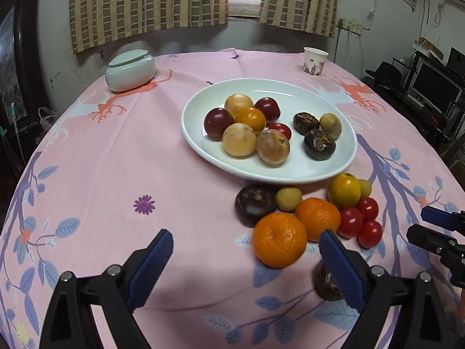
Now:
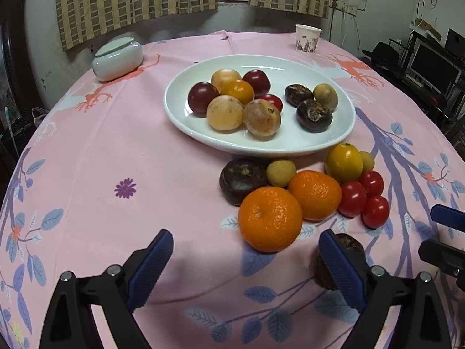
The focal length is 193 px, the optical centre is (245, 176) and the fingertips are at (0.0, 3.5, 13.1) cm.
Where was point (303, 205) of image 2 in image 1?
[308, 228]
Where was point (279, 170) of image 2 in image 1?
[287, 197]
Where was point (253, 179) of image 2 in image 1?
[265, 205]
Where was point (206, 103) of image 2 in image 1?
[221, 129]
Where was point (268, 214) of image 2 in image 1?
[279, 236]
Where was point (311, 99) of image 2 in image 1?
[317, 128]
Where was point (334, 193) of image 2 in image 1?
[334, 219]
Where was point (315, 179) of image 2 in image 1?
[319, 207]
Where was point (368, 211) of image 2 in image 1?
[363, 233]
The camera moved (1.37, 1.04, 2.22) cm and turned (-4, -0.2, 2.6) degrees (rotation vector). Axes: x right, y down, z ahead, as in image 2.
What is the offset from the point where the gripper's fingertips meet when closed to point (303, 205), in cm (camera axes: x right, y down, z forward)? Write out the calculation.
Same point in image 1: (308, 228)
Lens distortion: small
Corrected for the turn = (308, 228) rotated by (4, 0.2, -2.6) degrees = (310, 211)
Disparity in x = 310 - 303 = 7 px, too small to triangulate
Depth by eye ≈ 14.0 cm
Right of the camera ≈ 4.4 cm
Down from the camera ≈ 2.2 cm
From the fingertips = (right, down, depth) - fingertips = (4.4, 2.2, 14.0) - (0.0, 3.5, 13.1) = (4.4, -1.3, 0.9) cm
Between the fingers? maybe
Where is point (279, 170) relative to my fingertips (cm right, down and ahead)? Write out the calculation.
Same point in image 1: (287, 197)
Lens distortion: small
Corrected for the turn = (287, 197) rotated by (4, 0.2, -2.6) degrees = (288, 182)
Disparity in y = 182 - 170 = 12 px
Pixels from centre = 182 - 176 = 6 px
Depth = (focal length × move down - pixels from centre × move ahead) / disparity = (193 × 1.04 - 6 × 2.22) / 12 = (200.72 - 13.32) / 12 = 187.4 / 12 = 15.6 cm
Right of the camera = (x - centre x) × depth / focal length = (279 - 245) × 15.6 / 193 = 2.7 cm
Down from the camera = (y - centre y) × depth / focal length = (170 - 176) × 15.6 / 193 = -0.5 cm
From the fingertips = (right, down, depth) - fingertips = (2.7, -0.5, 15.6) - (0.0, 3.5, 13.1) = (2.7, -4.0, 2.5) cm
Between the fingers? no
